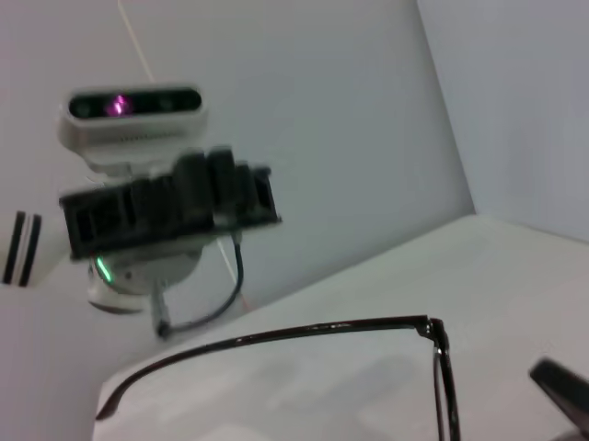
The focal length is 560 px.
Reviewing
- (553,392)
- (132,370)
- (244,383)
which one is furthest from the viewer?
(132,370)

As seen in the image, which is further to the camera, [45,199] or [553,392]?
[45,199]

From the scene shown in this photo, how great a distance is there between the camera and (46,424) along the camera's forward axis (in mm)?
792

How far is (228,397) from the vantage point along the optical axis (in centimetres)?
55.9

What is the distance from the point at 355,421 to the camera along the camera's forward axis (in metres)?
0.462

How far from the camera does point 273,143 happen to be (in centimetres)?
79.7

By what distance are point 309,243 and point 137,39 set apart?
0.368 metres

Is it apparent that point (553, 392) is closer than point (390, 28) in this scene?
Yes

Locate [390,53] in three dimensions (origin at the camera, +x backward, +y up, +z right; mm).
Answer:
(-817, 246, 131)

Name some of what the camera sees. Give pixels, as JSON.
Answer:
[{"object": "glasses", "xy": [278, 334]}]

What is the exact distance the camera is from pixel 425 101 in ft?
2.772

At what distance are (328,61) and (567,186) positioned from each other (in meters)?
0.360

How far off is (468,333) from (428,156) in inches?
15.58

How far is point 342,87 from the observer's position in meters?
0.808

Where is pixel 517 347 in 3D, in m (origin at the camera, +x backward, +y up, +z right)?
(-0.486, -0.109, 0.187)

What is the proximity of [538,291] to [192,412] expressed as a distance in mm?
364

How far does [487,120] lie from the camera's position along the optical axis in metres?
0.759

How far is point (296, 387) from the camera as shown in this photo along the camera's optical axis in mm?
533
